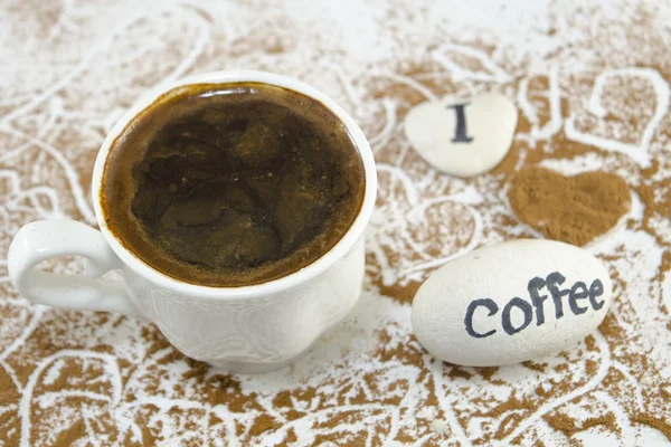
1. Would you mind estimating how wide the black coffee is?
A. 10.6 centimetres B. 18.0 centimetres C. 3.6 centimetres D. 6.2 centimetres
D.
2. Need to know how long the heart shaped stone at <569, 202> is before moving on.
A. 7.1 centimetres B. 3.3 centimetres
B.
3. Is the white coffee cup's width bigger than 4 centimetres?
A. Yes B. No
A.
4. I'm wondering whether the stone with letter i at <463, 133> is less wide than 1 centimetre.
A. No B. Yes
A.
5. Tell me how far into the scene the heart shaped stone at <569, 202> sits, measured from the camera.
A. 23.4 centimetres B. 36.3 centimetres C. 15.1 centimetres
B.
